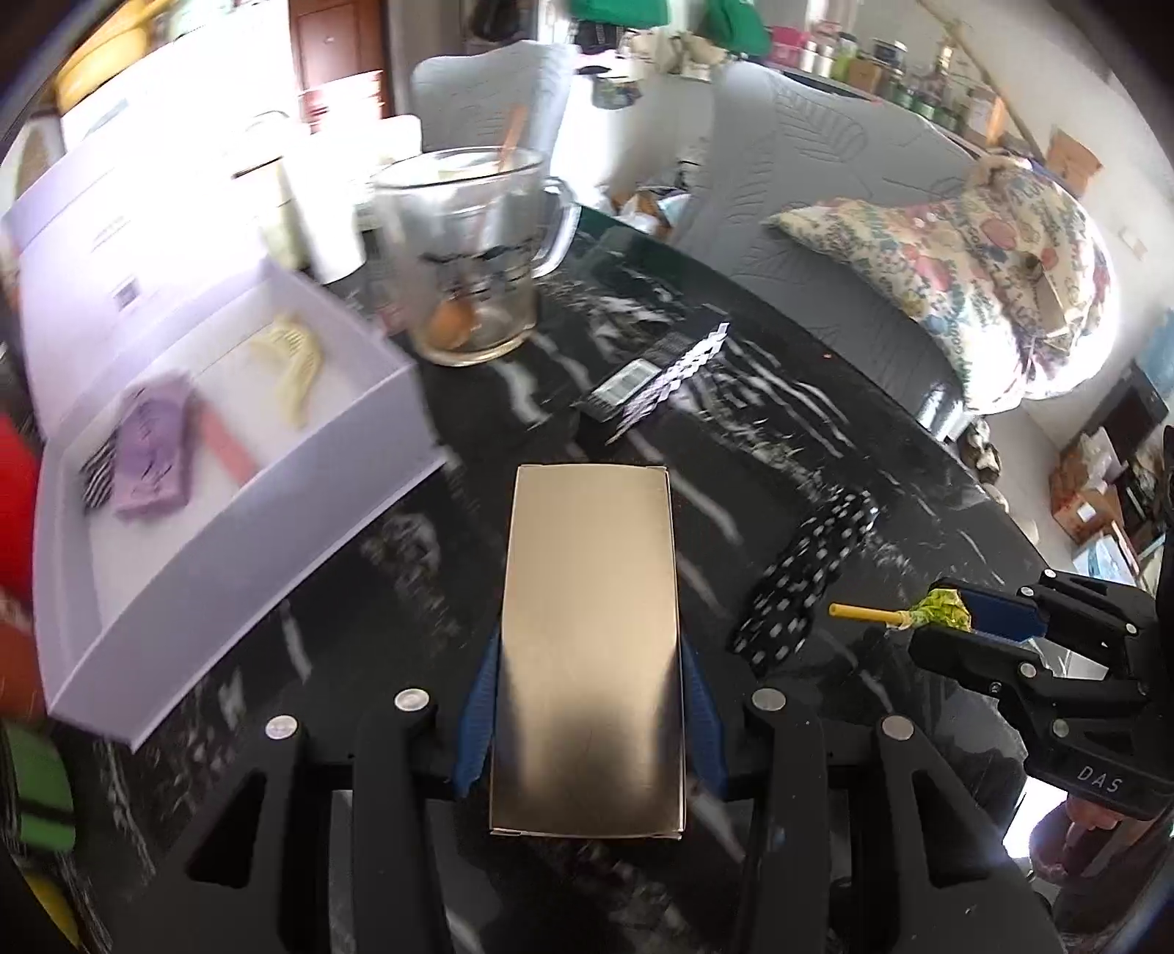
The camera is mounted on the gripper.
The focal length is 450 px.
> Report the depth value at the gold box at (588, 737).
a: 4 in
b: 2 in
a
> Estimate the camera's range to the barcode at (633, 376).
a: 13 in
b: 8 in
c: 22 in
b
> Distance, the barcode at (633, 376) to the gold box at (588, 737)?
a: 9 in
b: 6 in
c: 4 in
b
